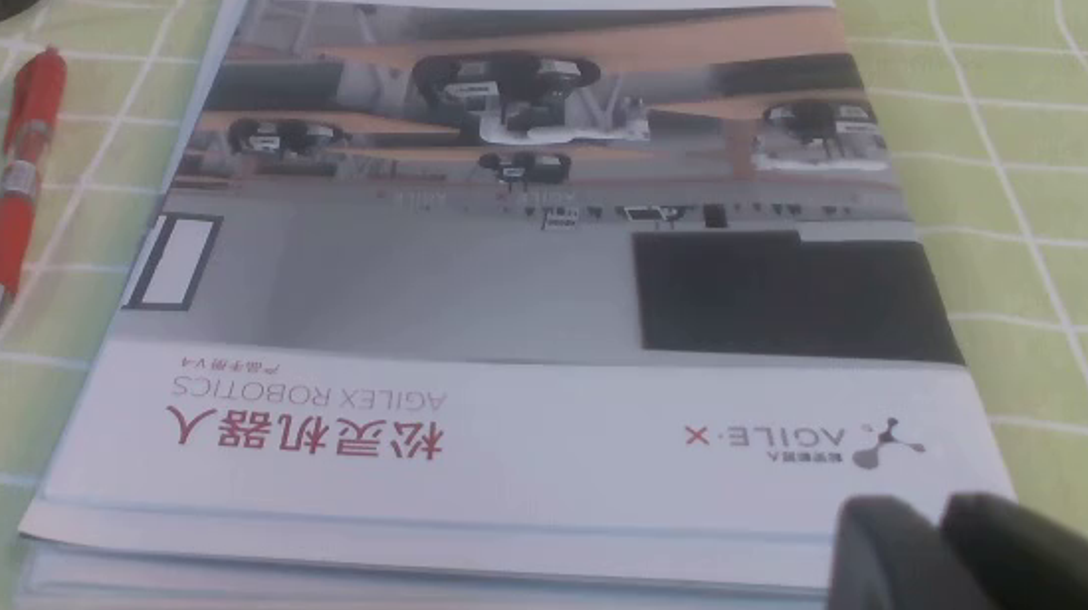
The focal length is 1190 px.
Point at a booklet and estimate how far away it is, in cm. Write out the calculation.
Location: (530, 278)
Edge pixels: (136, 266), (931, 269)
Apparent size = √((931 − 136)² + (269 − 266)²) = 795 px
Real size ≈ 21.0 cm
Depth = focal length × real size / apparent size = 1190 × 21.0 / 795 = 31.4 cm
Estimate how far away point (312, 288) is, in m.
0.314
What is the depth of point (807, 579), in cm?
25.1
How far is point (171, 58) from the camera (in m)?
0.420
